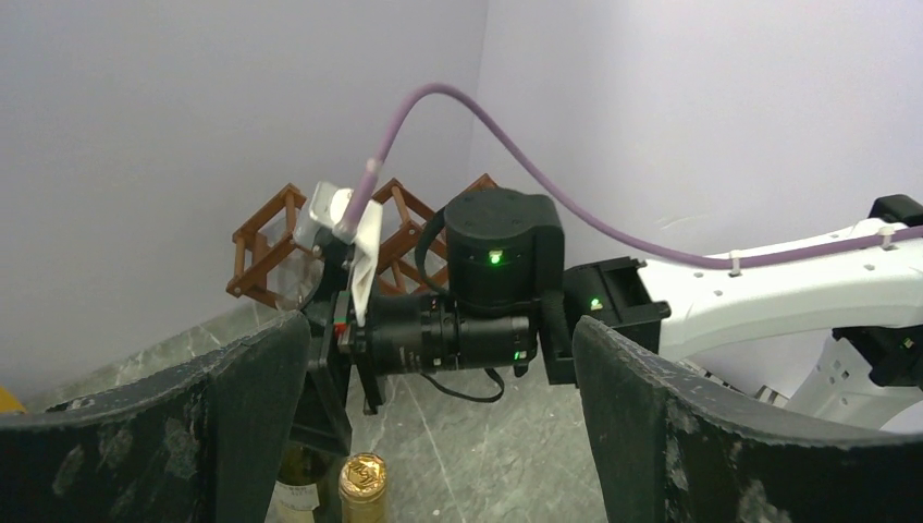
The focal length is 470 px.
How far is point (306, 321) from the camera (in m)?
0.14
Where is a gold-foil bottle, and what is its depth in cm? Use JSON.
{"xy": [364, 474], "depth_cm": 27.0}
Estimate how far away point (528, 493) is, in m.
0.60
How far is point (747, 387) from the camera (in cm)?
80.3
